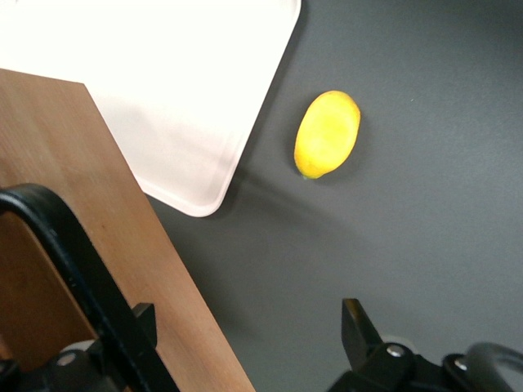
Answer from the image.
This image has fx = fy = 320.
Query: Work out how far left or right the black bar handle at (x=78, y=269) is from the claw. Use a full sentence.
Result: The left-right offset of the black bar handle at (x=78, y=269) with respect to the end effector is 48 millimetres to the left.
